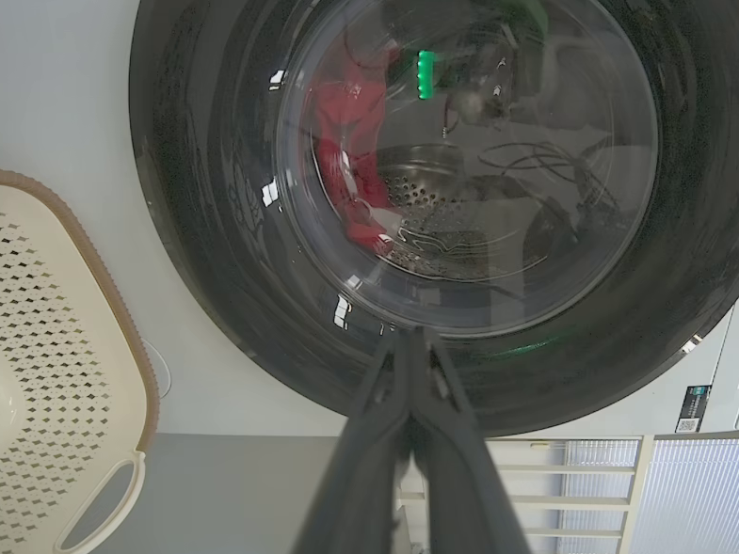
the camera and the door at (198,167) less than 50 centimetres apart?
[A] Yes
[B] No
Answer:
A
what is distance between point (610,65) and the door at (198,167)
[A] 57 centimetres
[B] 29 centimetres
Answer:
B
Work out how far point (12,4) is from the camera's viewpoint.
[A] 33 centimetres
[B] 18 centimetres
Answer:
A
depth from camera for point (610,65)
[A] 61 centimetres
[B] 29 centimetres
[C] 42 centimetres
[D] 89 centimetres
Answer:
B
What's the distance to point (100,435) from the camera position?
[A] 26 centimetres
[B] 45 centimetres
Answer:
B
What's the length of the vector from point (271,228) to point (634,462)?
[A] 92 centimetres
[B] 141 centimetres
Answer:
B
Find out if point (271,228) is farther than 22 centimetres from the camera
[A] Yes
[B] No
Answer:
A
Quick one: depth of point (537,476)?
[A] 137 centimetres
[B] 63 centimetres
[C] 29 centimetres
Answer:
A
